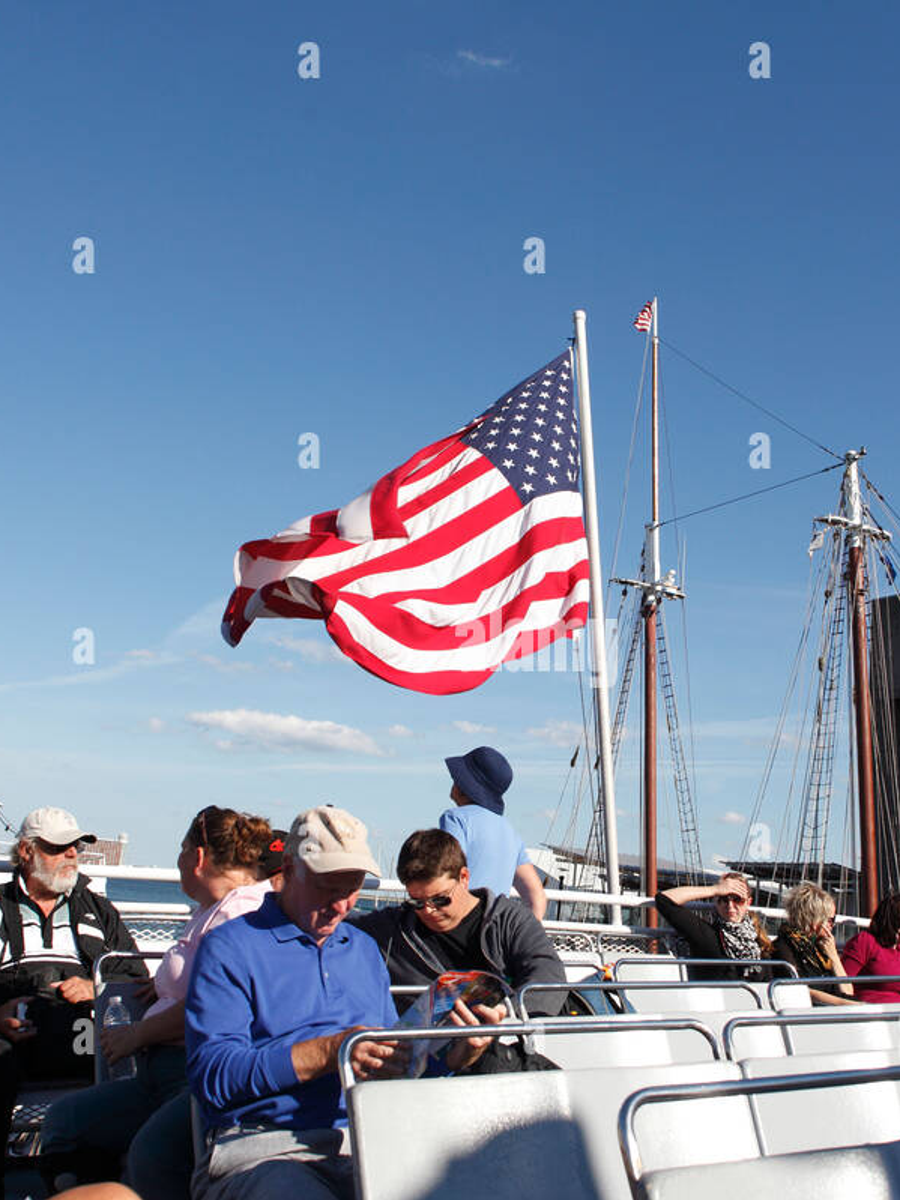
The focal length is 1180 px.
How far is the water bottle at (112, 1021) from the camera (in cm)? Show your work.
Edges: (113, 993), (120, 1079)
Actual span ≈ 32.0 cm
Span in pixels = sqrt((120 - 113)^2 + (1079 - 993)^2) = 86 px
Distance = focal length * actual span / span in pixels = 1180 * 32.0 / 86 = 439.1 cm
